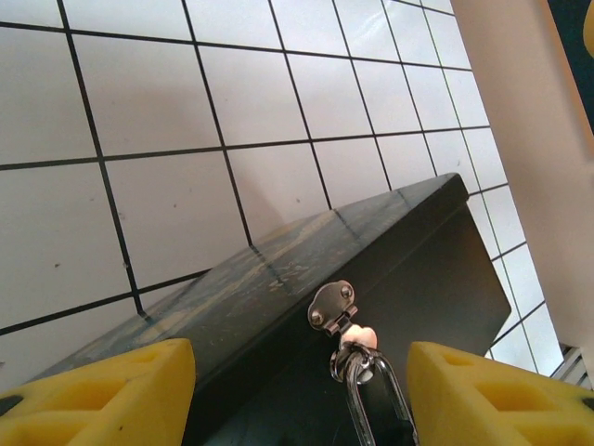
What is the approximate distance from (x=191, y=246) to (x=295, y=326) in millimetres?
186

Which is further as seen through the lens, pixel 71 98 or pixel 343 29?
pixel 343 29

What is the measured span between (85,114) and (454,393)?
11.46 inches

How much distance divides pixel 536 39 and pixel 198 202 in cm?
62.3

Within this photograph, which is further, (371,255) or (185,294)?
(185,294)

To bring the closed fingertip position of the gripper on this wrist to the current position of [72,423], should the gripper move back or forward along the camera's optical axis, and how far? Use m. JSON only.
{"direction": "back", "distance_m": 0.036}

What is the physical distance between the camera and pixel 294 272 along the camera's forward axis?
16.5 cm

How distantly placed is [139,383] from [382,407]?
0.337ft

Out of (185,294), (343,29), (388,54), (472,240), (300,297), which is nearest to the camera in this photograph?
(300,297)

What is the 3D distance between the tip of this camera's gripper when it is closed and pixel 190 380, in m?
0.028

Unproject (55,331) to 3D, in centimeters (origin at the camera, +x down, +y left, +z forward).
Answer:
(6.7, 15.2, 23.0)

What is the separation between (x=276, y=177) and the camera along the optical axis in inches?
13.69

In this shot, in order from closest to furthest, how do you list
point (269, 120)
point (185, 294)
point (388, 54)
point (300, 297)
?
point (300, 297) → point (185, 294) → point (269, 120) → point (388, 54)

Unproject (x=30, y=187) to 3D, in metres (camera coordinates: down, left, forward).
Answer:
(-0.025, 0.173, 0.238)

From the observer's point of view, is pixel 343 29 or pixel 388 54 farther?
pixel 388 54

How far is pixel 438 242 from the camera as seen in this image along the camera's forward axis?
0.598 ft

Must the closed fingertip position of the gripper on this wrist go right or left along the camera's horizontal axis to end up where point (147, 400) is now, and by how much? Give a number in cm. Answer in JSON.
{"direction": "left", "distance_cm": 2.9}

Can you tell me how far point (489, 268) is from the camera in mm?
213

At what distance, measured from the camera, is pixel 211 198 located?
1.006 feet

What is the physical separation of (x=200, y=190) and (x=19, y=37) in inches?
6.31

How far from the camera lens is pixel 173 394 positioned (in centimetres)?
8.0

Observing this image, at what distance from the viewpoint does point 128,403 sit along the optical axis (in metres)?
0.062

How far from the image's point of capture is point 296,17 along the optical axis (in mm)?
407

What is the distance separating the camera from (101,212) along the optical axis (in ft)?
0.849

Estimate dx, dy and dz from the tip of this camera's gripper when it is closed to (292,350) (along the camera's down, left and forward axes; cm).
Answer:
(0.7, 0.2, 2.7)

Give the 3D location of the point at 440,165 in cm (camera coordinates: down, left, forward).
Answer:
(-8.2, -20.0, 50.4)

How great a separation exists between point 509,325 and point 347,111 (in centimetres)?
38.1
